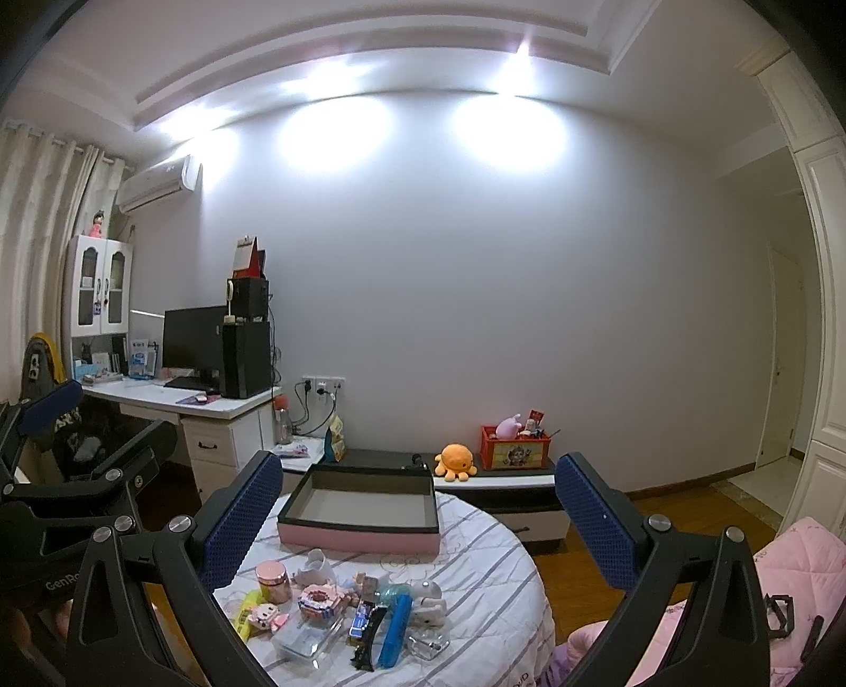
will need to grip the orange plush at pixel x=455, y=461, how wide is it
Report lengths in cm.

Somewhere near 16.7 centimetres.

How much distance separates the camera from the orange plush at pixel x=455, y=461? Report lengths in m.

It's about 1.392 metres away.

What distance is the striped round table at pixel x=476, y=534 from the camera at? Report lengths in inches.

It's roughly 20.9 inches from the lens.

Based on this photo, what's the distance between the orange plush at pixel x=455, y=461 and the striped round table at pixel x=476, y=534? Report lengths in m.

Best guess: 0.873 metres.

